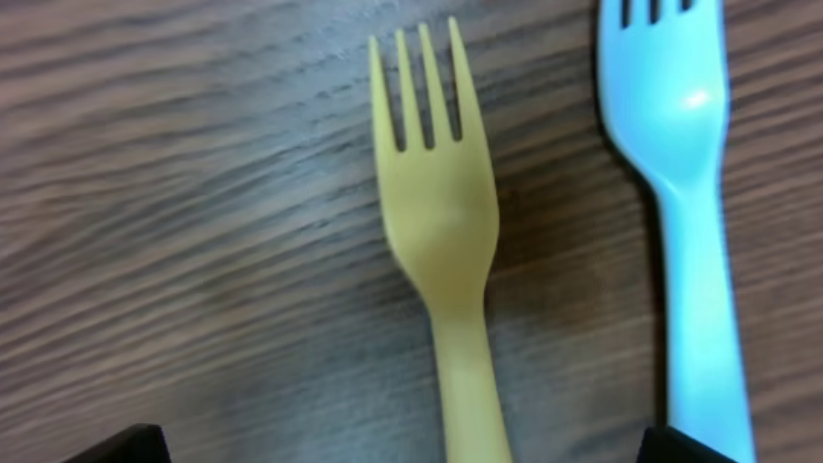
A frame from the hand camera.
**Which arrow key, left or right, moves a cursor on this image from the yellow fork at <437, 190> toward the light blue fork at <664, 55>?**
Right.

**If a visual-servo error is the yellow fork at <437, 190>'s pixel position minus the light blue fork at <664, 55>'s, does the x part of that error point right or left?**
Left.

